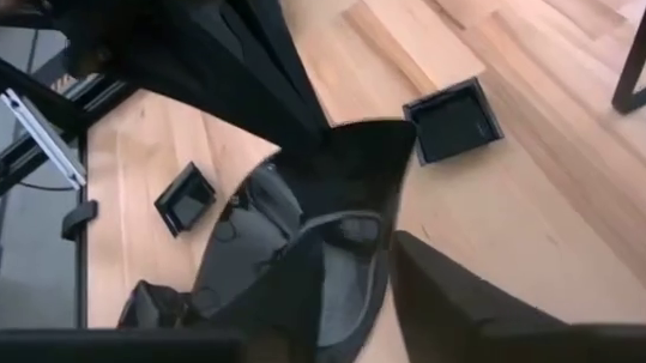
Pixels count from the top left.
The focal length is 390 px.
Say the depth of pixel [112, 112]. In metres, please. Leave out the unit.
0.575

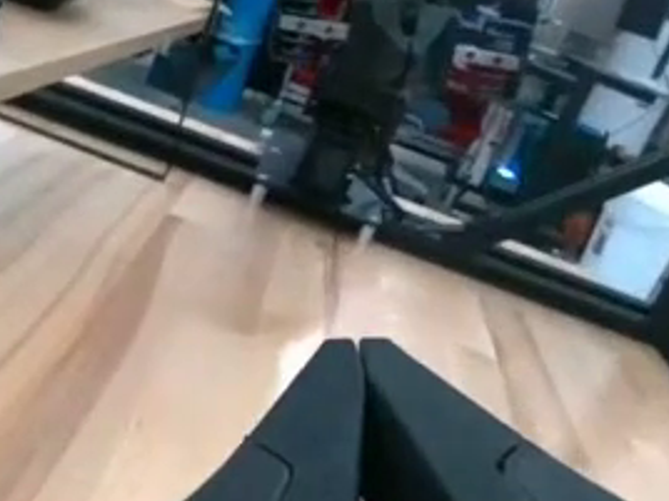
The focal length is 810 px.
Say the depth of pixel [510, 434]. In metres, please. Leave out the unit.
0.077

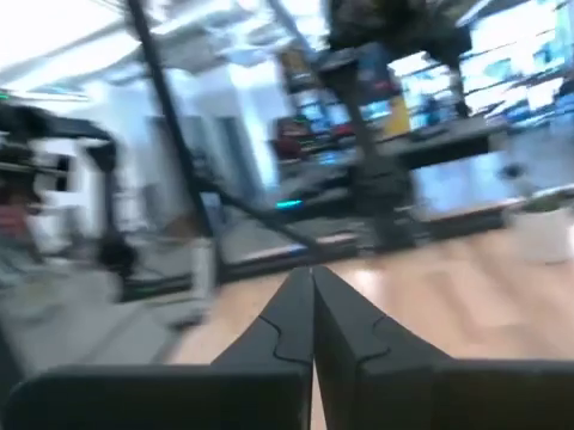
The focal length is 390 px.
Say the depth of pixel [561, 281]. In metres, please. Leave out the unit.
0.492

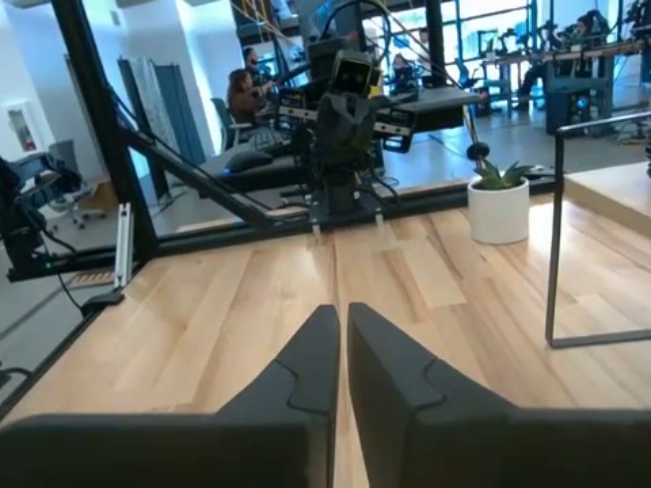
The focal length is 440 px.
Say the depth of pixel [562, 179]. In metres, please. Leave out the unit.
0.324

